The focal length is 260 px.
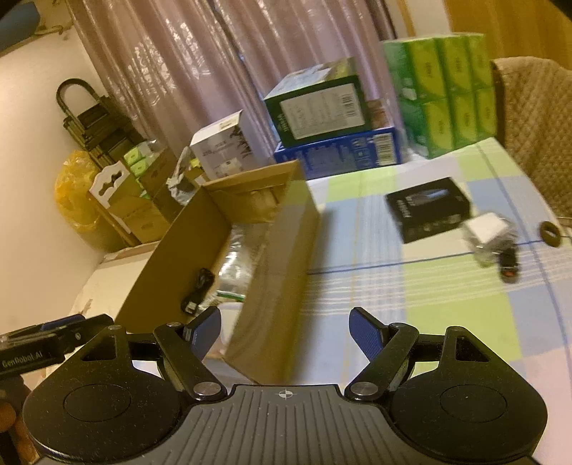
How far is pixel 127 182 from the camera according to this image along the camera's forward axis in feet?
4.308

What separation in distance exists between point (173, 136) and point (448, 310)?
1.910 m

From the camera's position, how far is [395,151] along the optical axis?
50.9 centimetres

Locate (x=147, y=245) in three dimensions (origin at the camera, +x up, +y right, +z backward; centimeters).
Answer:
(1.1, -74.2, -131.9)

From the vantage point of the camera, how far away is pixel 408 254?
1.227 ft

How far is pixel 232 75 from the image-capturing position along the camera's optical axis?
131.3cm

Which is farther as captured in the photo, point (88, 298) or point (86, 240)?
point (86, 240)

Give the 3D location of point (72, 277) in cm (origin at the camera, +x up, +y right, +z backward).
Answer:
(-19.0, -133.7, -129.1)

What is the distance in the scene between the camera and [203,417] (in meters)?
0.046

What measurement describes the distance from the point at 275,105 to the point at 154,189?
36.12 inches

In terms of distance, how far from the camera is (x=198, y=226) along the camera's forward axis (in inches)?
19.72

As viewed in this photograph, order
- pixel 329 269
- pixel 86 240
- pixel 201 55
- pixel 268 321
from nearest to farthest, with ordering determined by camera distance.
pixel 268 321
pixel 329 269
pixel 201 55
pixel 86 240

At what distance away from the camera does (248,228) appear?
0.485 meters

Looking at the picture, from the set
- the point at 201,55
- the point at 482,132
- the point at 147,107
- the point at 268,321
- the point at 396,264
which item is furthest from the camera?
the point at 147,107

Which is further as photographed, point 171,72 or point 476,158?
point 171,72

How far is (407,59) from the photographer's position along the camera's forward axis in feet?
1.211

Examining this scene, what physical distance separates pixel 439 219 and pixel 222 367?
35.3cm

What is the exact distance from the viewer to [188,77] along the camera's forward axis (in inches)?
53.10

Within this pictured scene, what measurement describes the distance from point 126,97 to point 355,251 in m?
2.015

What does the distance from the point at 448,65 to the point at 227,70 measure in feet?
4.357

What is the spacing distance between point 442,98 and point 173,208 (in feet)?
4.098

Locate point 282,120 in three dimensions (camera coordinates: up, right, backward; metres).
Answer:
(0.266, -0.005, -0.516)
